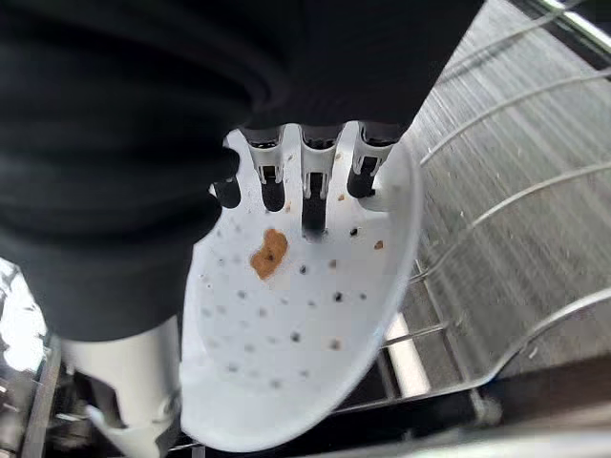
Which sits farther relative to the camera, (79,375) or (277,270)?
(277,270)

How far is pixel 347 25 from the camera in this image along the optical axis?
0.064 meters

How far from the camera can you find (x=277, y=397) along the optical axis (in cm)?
15.2

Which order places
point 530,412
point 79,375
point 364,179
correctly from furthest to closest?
point 364,179, point 530,412, point 79,375

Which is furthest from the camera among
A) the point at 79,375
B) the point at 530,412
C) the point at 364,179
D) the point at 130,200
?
the point at 364,179

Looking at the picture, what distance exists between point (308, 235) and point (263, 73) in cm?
13.1

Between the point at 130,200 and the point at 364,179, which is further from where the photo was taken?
the point at 364,179

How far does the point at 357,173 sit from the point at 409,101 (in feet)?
0.208

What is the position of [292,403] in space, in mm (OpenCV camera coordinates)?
(1, 76, 145)

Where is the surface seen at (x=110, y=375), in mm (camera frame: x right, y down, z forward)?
(-46, 33, 77)

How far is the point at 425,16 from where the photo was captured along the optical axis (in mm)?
65

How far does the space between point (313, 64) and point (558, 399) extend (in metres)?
0.142

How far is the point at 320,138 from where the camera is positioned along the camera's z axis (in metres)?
0.123

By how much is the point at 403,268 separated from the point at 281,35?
0.105 m

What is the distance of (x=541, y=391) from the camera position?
117 millimetres

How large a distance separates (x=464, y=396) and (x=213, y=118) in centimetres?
14.0

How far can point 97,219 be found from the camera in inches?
2.16

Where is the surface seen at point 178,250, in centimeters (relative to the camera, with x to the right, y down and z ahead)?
(-2.5, 0.1, 6.7)

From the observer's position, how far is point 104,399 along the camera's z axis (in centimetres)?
8.1

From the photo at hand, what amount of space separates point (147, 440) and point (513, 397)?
133mm

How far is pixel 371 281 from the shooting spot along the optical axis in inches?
6.05

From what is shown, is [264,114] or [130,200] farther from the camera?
[264,114]

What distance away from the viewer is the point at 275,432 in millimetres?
138
